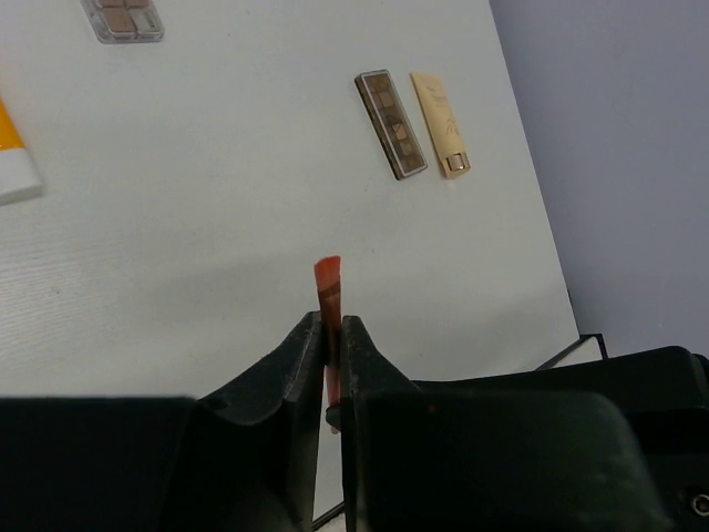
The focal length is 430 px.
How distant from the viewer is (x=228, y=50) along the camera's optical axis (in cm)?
40.2

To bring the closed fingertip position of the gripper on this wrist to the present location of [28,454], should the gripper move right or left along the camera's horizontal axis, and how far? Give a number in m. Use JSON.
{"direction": "left", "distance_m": 0.018}

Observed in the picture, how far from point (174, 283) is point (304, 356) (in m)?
0.263

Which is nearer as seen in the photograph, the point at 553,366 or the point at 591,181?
the point at 553,366

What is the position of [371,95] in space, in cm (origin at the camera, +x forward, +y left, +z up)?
(49.3, -2.5, 20.2)

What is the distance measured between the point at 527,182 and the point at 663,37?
26.1 centimetres

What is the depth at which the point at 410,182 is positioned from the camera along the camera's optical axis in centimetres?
52.4

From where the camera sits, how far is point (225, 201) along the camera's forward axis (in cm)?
37.5

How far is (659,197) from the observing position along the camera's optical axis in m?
0.647

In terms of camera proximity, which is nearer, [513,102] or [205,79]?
[205,79]

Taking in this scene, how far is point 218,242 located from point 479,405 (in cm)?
35.5

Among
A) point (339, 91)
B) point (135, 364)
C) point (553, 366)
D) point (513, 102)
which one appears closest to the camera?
point (135, 364)

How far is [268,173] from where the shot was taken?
407 mm

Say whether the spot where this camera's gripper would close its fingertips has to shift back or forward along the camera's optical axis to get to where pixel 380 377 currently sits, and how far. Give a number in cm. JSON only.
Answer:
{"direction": "back", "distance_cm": 6.0}

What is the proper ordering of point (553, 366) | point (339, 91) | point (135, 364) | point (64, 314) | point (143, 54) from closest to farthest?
point (64, 314), point (135, 364), point (143, 54), point (339, 91), point (553, 366)

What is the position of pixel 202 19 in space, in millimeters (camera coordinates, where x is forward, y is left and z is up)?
(390, 135, 231)

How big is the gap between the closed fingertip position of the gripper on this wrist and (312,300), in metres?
0.265

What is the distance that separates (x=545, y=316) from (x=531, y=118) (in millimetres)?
359

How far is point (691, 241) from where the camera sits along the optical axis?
62.8 centimetres

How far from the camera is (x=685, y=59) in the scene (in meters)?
0.595

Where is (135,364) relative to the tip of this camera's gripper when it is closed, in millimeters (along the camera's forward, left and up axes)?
(163, 150, -49)

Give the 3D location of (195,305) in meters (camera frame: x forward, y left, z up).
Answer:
(0.345, 0.123, -0.026)

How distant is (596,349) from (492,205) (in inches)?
13.22

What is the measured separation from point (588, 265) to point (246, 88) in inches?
24.83

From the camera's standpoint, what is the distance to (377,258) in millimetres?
471

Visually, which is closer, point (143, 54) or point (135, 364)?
point (135, 364)

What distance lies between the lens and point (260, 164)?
0.403 metres
